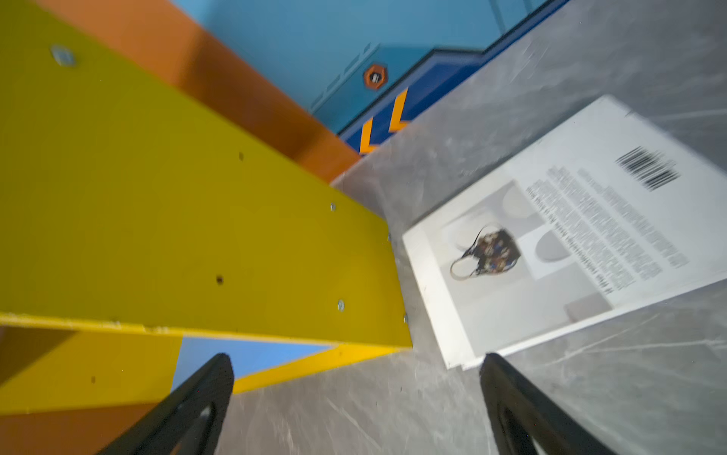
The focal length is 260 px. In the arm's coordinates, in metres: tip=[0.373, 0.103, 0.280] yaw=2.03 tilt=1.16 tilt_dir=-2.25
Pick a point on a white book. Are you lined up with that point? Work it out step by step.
White book: pixel (587, 232)
Going straight down, the gripper lands at: (528, 371)
Offset right in the image ≈ 0.088 m
Offset up in the image ≈ 0.101 m
Image right, in the arm's axes = (cos(yaw), sin(yaw)) = (cos(2.03), sin(2.03)) = (-0.443, 0.896)
Image up, in the arm's axes = (-sin(yaw), cos(yaw)) = (-0.896, -0.443)
Move = offset right · image right + offset up · image up = 0.088 · (-0.443, 0.896) + 0.101 · (-0.896, -0.443) = (-0.129, 0.034) m
New position = tip + move = (0.373, 0.103) + (-0.129, 0.034) = (0.244, 0.137) m
Distance to move = √((-0.129)² + 0.034²) = 0.133 m
Lined up (within 0.02 m)? 0.133 ≥ 0.02, so no
